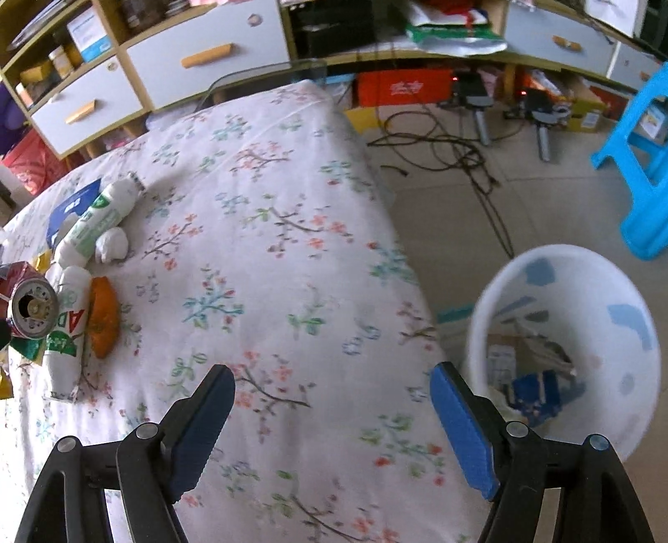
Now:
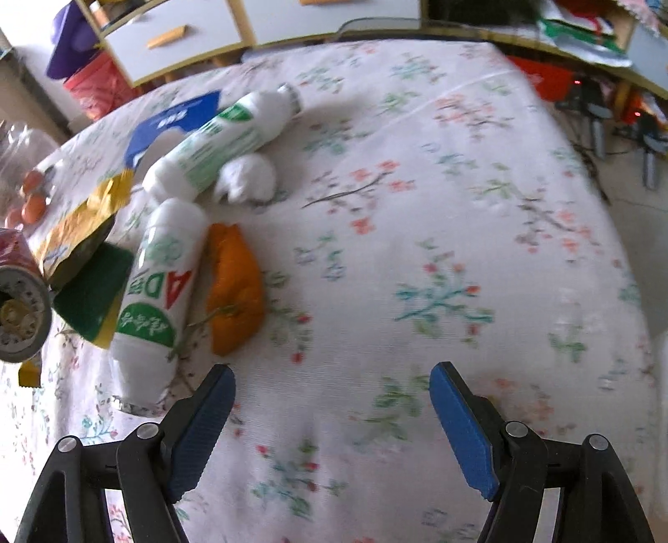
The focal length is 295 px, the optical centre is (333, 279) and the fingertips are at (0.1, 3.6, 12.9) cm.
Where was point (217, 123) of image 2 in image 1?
[90, 210]
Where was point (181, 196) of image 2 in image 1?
[75, 263]
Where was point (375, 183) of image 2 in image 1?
[180, 233]
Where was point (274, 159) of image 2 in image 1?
[127, 228]
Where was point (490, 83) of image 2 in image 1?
[287, 122]
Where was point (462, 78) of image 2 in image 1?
[264, 126]
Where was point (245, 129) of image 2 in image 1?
[106, 212]
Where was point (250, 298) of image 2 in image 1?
[108, 320]
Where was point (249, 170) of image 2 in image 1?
[108, 240]
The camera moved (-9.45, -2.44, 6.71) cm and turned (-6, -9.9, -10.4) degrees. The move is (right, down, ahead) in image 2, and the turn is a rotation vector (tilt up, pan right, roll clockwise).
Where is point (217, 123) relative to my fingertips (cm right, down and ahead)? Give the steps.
In image 1: (90, 210)
Lens distortion: too large to triangulate
Depth by eye: about 14.5 cm
Right of the camera: about -6.8 cm
Down from the camera: about -9.1 cm
From the fingertips = (right, down, depth) - fingertips = (-6.8, -9.1, 14.5) - (0.1, 3.6, 12.9) = (-6.9, -12.7, 1.6) cm
Between the fingers? no
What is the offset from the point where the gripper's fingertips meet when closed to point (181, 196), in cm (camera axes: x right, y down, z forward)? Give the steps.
In image 1: (75, 263)
Lens distortion: too large to triangulate
Depth by eye: about 14.8 cm
Right of the camera: about -8.7 cm
Down from the camera: about -4.8 cm
From the fingertips = (right, down, depth) - fingertips = (-8.7, -4.8, 14.8) - (0.1, 3.6, 12.9) = (-8.8, -8.4, 1.9) cm
Between the fingers? no
